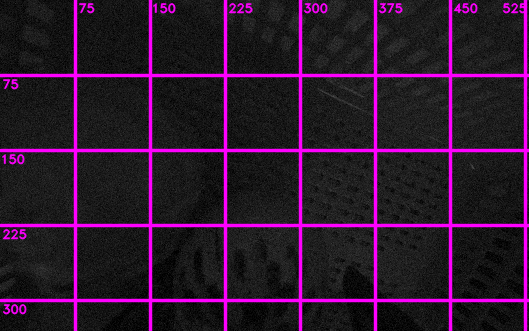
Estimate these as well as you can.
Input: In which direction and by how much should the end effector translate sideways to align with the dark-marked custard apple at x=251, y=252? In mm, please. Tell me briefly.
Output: Probably 4 millimeters left.
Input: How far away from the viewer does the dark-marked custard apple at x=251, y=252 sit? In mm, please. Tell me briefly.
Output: Approximately 63 millimeters.
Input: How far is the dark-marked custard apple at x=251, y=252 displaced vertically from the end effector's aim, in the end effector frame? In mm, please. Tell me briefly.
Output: Nudge it 37 millimeters up.
